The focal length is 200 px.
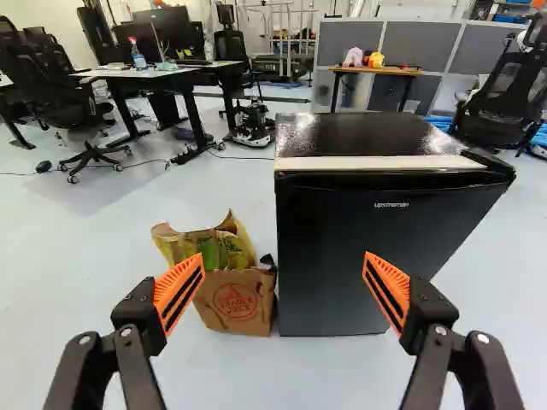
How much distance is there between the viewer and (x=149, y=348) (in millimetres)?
113

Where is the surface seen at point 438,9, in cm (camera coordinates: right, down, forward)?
(378.4, -498.5, 470.8)

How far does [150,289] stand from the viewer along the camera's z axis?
5.08 inches

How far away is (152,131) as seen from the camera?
2.801 m

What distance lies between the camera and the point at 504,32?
1.966 meters

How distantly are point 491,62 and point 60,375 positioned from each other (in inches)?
144.71

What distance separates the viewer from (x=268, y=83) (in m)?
5.326

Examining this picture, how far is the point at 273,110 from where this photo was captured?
11.536 feet

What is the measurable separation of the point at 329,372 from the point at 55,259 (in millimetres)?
1629

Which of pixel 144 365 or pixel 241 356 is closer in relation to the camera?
pixel 144 365

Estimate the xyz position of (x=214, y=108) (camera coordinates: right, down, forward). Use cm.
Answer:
(-121.9, -192.2, 366.5)

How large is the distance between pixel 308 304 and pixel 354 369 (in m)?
0.373

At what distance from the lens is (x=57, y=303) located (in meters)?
0.970

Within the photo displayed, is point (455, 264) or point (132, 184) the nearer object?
point (455, 264)

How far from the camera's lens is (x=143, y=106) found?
3.806 m

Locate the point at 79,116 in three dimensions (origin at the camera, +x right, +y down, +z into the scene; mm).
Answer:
(-1512, -727, 1465)

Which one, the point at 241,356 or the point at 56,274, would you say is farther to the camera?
the point at 56,274

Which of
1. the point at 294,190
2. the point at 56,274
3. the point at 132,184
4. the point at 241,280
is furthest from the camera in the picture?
the point at 132,184

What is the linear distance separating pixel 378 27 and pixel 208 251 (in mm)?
2972

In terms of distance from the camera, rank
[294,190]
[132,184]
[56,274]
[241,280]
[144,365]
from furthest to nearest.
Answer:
[132,184], [56,274], [241,280], [294,190], [144,365]

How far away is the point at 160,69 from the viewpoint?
5.238 ft

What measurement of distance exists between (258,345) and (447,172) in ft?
2.877

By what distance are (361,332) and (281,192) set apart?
2.584ft
